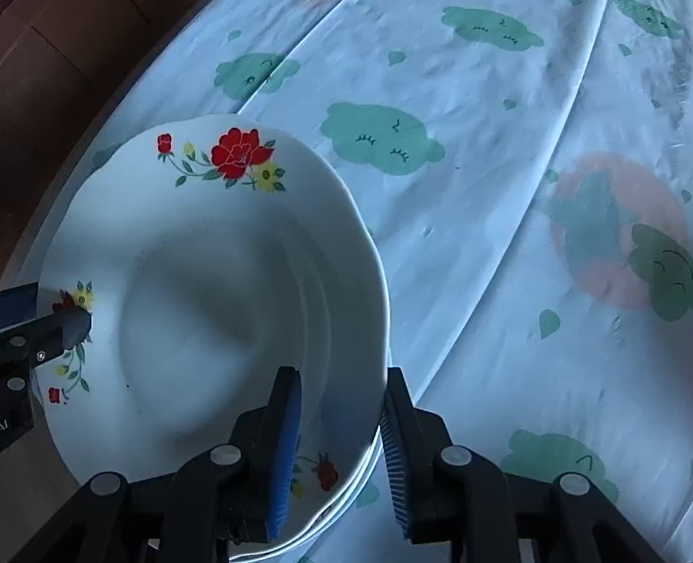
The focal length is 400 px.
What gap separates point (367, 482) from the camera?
168 millimetres

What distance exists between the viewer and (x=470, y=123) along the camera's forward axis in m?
0.20

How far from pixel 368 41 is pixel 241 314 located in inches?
7.85

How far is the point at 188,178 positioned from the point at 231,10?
0.23 meters

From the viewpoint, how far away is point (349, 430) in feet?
0.36

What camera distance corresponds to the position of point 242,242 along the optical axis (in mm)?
149

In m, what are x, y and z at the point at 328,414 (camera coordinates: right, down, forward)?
(-0.005, 0.041, 0.118)

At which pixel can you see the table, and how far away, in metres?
(493,102), 0.203 metres

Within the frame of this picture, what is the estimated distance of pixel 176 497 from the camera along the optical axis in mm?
61

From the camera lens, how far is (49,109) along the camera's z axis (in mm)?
1235

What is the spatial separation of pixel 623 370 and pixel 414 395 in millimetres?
106

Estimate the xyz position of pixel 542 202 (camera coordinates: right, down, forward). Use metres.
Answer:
(0.101, -0.040, 0.184)

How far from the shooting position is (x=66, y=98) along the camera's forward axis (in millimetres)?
1280

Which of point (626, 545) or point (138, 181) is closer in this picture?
point (626, 545)

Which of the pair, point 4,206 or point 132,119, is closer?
point 132,119

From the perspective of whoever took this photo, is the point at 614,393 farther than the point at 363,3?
No

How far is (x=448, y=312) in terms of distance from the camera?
0.18m

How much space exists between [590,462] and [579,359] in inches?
2.02
